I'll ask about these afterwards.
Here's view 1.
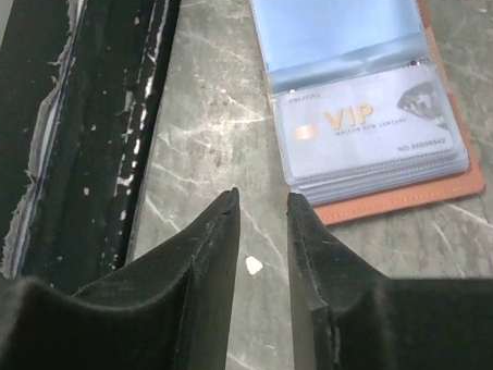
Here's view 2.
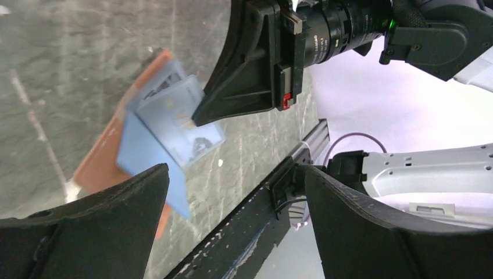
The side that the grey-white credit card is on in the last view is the left.
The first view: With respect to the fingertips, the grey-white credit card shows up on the right side of the frame.
